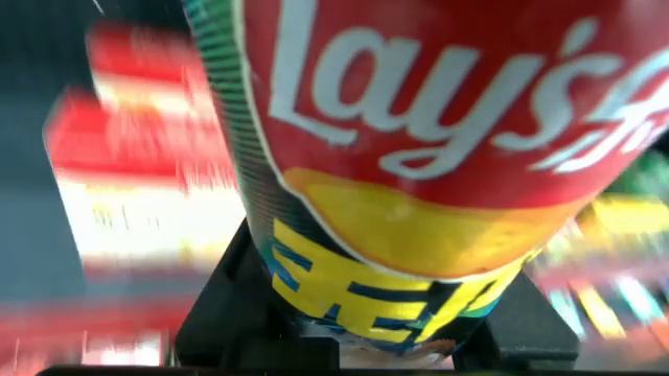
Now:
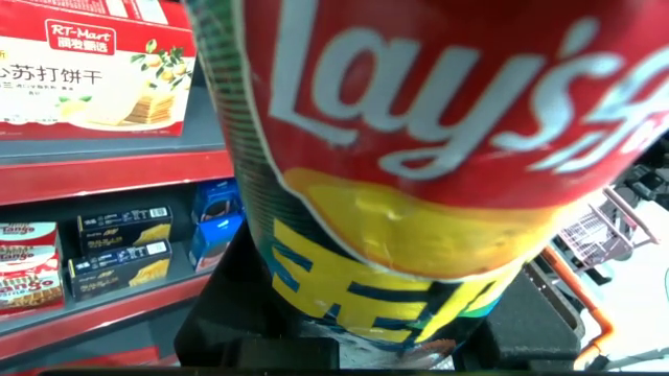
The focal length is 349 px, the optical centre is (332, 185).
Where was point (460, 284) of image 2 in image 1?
on the gripper
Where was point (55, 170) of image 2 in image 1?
[169, 310]
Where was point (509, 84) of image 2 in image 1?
on the gripper
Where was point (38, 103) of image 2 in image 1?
[166, 242]
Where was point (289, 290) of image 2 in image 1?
on the gripper
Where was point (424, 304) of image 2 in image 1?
on the gripper
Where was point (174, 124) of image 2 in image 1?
hidden
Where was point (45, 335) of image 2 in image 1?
out of view
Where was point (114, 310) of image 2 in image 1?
out of view
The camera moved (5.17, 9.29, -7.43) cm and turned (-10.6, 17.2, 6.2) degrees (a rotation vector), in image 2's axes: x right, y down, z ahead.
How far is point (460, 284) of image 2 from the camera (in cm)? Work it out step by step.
In image 1: it moves with the camera, so can't triangulate
Depth by eye ≈ 6.0 cm
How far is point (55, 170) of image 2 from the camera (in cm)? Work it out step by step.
In image 1: (169, 310)
Lens distortion: small
Without the rotation = (169, 310) rotated by (10.6, -17.2, -6.2) degrees = (46, 284)
Shift in y = 284 - 170 = 114 px
Pixels from centre = 284 - 185 = 99 px
Depth = (focal length · move down - pixels from centre · move ahead) / shift = (349 · 9.29 - 99 · (-7.43)) / 114 = (3242.21 - (-735.57)) / 114 = 3977.78 / 114 = 34.9 cm
